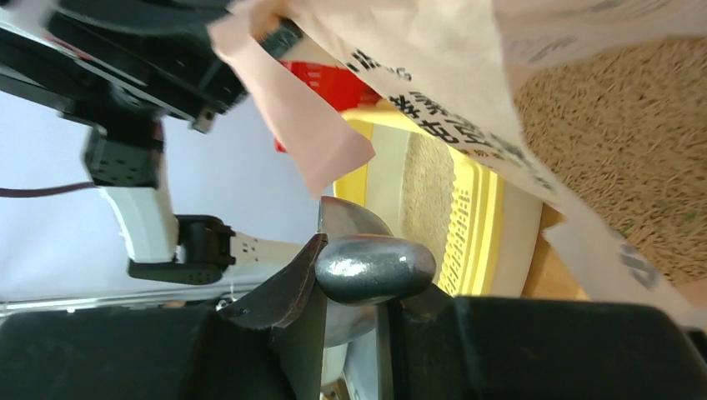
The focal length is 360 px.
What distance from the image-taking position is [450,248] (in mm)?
379

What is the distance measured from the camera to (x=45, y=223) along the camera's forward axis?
78.1 cm

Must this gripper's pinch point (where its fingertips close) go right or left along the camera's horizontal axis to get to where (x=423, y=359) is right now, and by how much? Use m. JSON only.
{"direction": "right", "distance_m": 0.017}

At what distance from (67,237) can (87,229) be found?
1.70 inches

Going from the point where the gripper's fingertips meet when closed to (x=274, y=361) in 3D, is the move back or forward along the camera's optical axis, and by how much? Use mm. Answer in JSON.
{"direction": "back", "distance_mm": 91}

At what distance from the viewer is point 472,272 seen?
33.8 centimetres

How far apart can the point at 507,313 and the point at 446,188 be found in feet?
1.722

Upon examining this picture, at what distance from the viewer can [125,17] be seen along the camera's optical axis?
18.2 cm

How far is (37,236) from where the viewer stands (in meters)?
0.784

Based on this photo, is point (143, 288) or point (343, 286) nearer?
point (343, 286)

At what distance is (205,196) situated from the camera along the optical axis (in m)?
0.888

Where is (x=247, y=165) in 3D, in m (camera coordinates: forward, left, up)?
(0.890, 0.255, 0.081)

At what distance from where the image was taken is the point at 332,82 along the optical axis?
1.806ft

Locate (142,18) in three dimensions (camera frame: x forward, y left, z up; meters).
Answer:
(0.184, 0.108, 0.093)

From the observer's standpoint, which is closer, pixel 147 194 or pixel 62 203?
pixel 147 194

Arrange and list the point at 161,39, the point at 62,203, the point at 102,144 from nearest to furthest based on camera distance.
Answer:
1. the point at 161,39
2. the point at 102,144
3. the point at 62,203

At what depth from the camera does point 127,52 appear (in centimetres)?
19.8

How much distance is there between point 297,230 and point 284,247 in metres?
0.380

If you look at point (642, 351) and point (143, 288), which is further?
point (143, 288)

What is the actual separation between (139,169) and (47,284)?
739 mm

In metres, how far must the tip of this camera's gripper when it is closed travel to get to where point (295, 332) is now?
0.075

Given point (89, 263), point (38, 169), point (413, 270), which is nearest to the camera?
point (413, 270)

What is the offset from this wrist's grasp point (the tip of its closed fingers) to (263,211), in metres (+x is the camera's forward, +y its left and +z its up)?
(0.801, 0.222, -0.017)

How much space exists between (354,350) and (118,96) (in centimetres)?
92.5

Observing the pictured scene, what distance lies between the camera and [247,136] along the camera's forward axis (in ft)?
2.832

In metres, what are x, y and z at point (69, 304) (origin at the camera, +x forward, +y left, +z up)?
(0.829, 0.657, -0.250)
